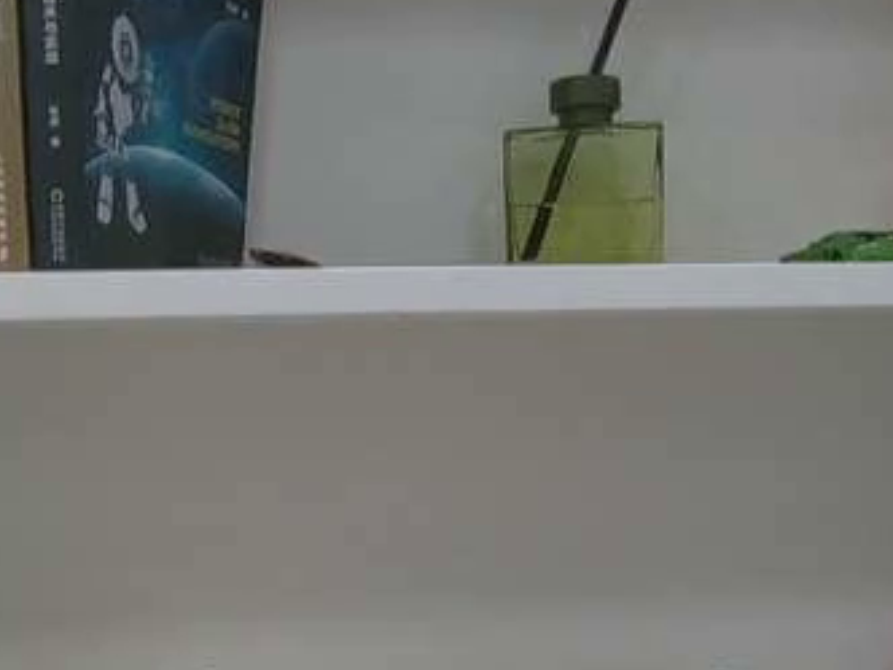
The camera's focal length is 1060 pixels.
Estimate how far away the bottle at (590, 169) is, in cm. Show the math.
Actual size ≈ 8.7 cm
Edge pixels: (507, 169), (663, 169)
Size in the image = 663 - 507 = 156 px
Distance from the camera = focal length · actual size / size in the image = 1060 · 8.7 / 156 = 59.1 cm
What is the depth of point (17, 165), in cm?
44.4
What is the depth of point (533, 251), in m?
0.610
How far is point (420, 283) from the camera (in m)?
0.418
